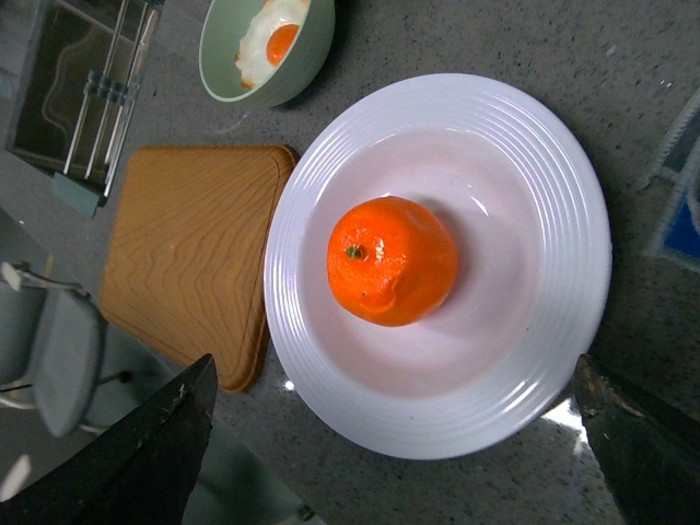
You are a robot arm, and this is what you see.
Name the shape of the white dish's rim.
Round, like a circle
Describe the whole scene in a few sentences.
A shiny orange fruit sits in a wide white dish on a dark speckled countertop. A brown wooden board lies beside the dish, and a pale green bowl holding a fried egg is near the top. Part of a grey chair is visible below the counter at the left, and dark gripper fingers reach in from the bottom corners.
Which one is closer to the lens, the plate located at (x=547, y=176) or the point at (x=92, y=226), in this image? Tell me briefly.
The plate located at (x=547, y=176) is closer to the camera.
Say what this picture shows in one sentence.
The picture shows a countertop seen from a gripper's camera, with a piece of citrus fruit in a white dish, a wooden board and a green bowl with an egg in it.
